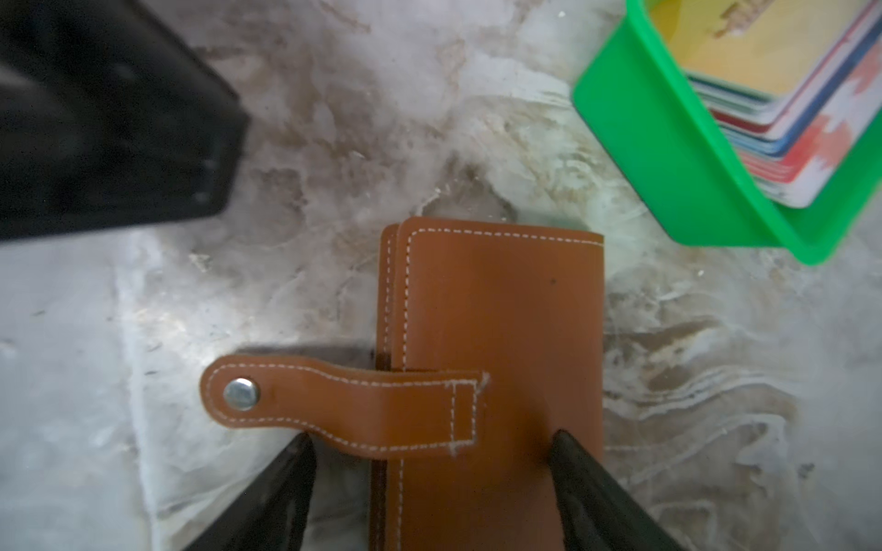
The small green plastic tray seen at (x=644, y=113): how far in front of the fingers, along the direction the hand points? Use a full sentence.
Measured along the approach axis, the fingertips are short of the small green plastic tray seen at (x=644, y=113) by 0.049 m.
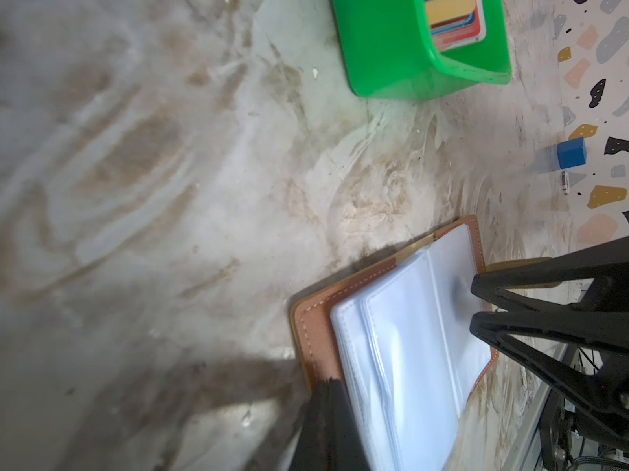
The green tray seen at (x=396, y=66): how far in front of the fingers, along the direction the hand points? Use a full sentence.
Measured along the approach axis, the fingertips are short of the green tray seen at (x=396, y=66) by 0.053 m.
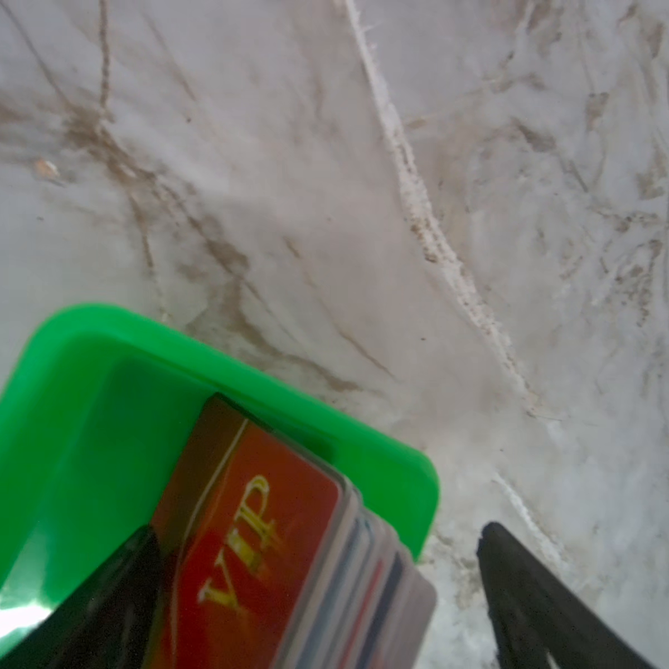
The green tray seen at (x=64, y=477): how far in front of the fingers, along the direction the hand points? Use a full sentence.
Measured along the approach axis, the fingertips are short of the green tray seen at (x=64, y=477) by 0.011 m.
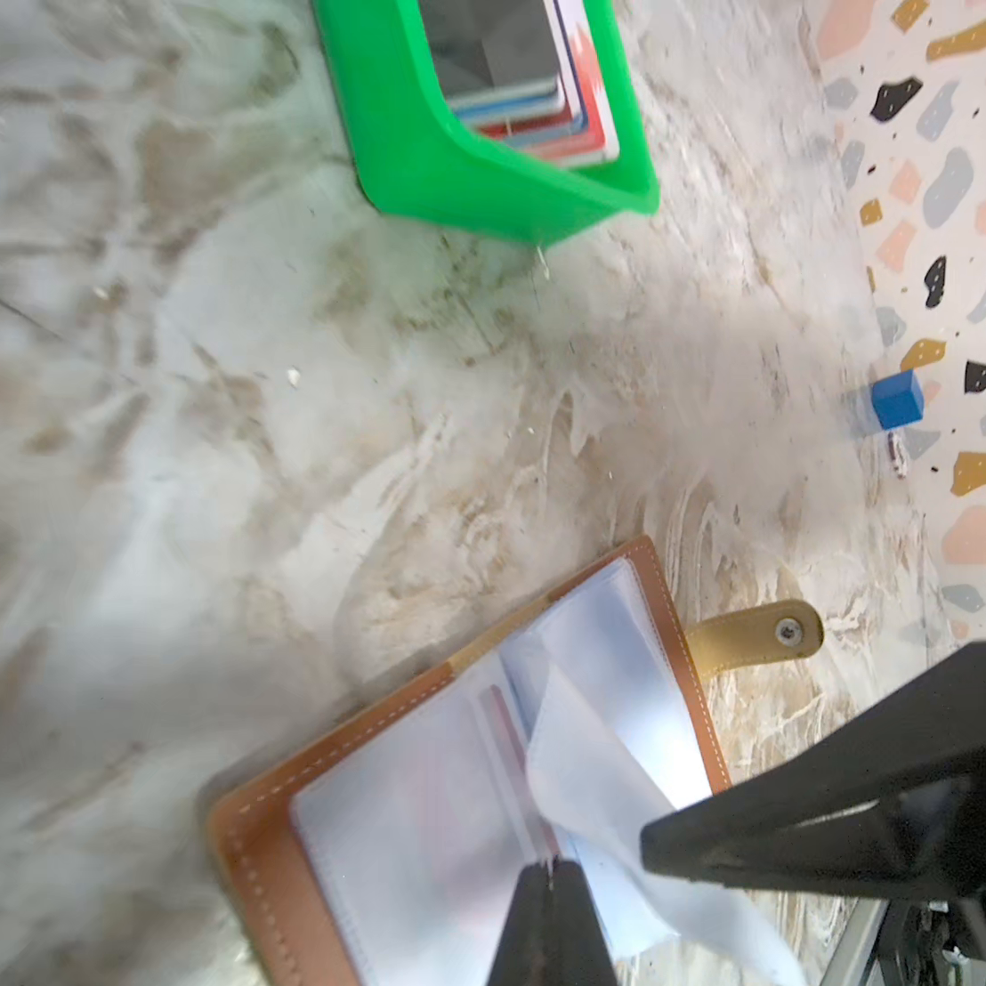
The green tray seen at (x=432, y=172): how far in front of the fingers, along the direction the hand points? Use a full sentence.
Measured along the approach axis, the fingertips are short of the green tray seen at (x=432, y=172) by 0.107 m.
